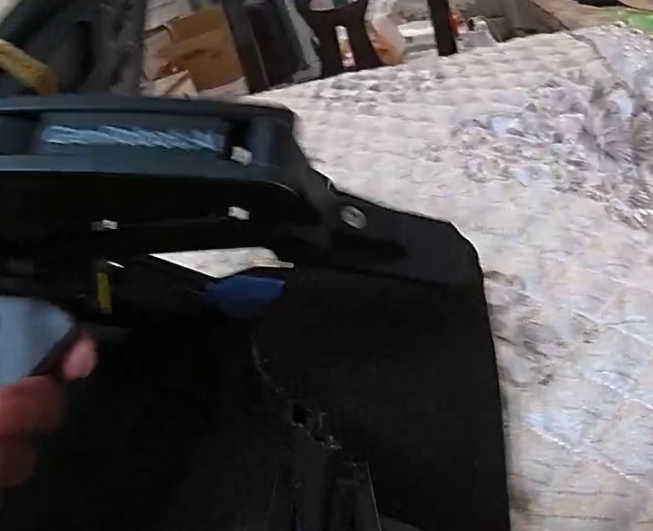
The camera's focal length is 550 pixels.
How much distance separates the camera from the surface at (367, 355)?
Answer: Roughly 18cm
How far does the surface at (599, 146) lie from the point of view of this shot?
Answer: Roughly 31cm
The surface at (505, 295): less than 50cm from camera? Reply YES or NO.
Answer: YES
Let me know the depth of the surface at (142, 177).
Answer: Roughly 10cm
